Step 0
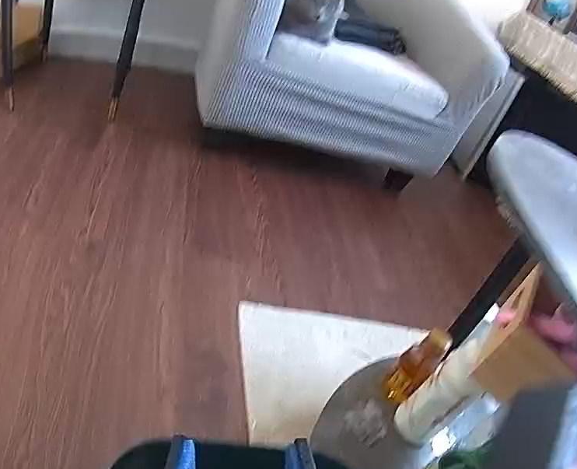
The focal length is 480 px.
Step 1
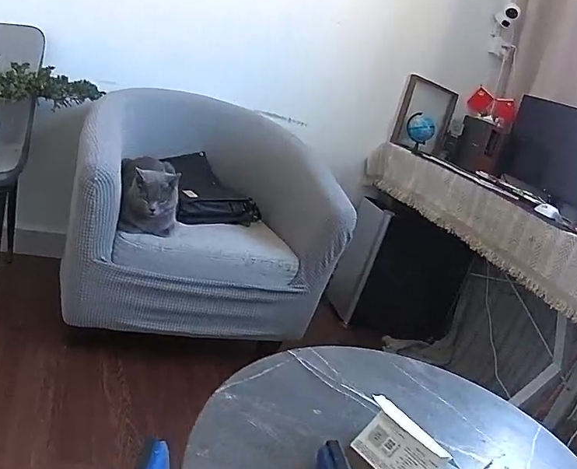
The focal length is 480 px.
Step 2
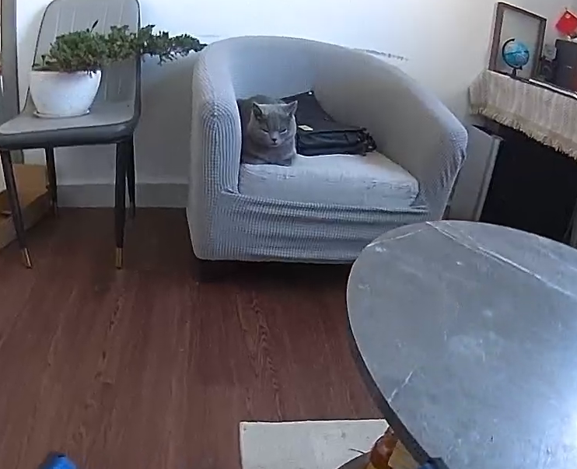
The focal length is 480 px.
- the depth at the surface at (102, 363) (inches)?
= 38.1
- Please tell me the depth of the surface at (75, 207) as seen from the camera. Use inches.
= 67.7
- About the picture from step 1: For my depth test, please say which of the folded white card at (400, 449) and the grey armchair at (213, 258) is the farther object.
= grey armchair
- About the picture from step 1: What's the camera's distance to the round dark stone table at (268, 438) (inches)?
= 13.9
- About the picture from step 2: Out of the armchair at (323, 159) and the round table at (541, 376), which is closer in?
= round table
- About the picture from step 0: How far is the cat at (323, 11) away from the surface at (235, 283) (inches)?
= 24.1
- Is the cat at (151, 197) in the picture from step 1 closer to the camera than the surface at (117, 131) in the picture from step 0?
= yes
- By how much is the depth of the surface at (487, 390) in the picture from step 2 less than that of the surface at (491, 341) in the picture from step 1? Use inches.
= 55.9
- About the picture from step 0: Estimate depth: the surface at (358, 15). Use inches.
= 49.8
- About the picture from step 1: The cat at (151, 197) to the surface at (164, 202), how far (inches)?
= 1.3
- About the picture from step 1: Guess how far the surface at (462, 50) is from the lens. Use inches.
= 71.4
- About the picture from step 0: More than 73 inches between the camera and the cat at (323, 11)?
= no
